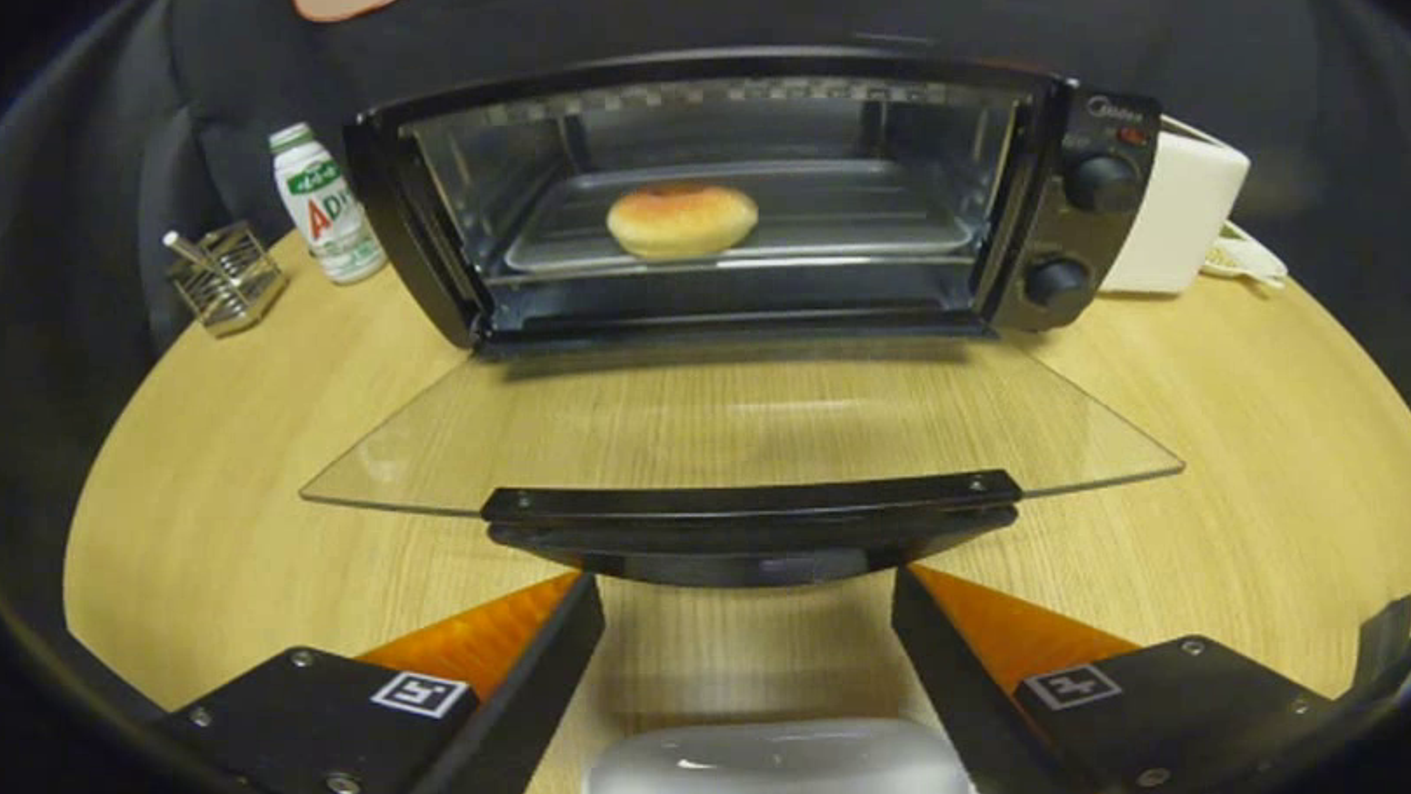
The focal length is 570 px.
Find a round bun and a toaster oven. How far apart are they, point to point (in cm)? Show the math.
Round bun: at (672, 220), depth ≈ 25.4 cm
Toaster oven: at (951, 185), depth ≈ 26.3 cm
Offset in the image plane ≈ 14.3 cm
Depth offset = 26.3 - 25.4 = 0.9 cm
Distance = √(offset in the image plane² + depth offset²) = √(14.3² + 0.9²) = 14.3 cm
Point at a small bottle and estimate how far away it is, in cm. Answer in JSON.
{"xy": [307, 177], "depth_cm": 33.8}
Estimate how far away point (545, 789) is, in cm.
14.9
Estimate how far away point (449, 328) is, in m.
0.284
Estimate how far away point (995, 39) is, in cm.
53.3
